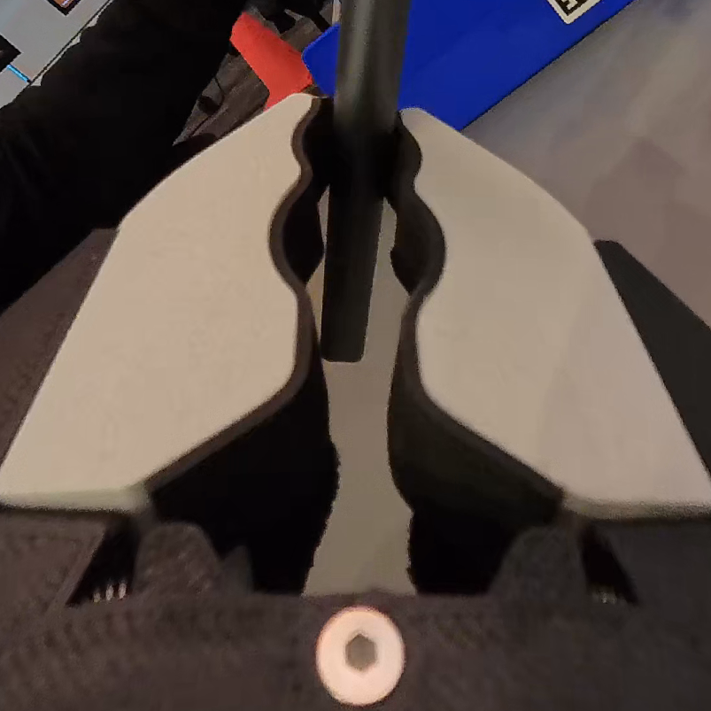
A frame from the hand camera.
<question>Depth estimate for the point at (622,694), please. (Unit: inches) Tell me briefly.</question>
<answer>About 2.2 inches.</answer>
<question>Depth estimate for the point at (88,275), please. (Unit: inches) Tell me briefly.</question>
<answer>About 3.4 inches.</answer>
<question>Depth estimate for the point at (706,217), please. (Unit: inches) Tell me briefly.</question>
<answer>About 9.9 inches.</answer>
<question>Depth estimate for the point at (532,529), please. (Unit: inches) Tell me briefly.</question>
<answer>About 2.8 inches.</answer>
